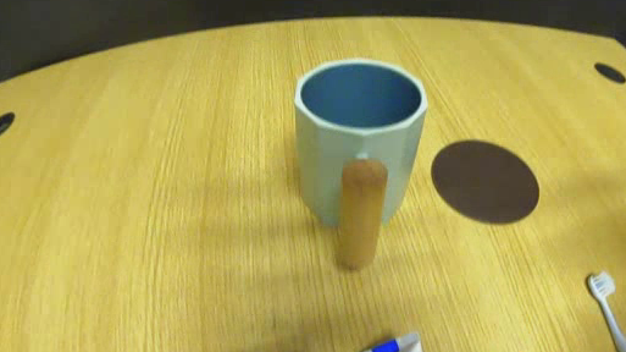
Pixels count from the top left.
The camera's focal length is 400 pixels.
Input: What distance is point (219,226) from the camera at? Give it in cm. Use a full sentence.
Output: The depth of point (219,226) is 24.7 cm.
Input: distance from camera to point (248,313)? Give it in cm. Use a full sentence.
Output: The z-distance from the camera to point (248,313) is 20.6 cm.
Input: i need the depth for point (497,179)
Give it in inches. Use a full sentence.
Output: The depth of point (497,179) is 10.5 in.
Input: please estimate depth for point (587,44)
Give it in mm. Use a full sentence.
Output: From the viewpoint of this photo, point (587,44) is 459 mm away.
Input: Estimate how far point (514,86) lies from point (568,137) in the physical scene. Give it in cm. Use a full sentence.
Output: A string stretched from point (568,137) to point (514,86) would measure 8.8 cm.
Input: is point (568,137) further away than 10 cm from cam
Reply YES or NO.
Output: YES
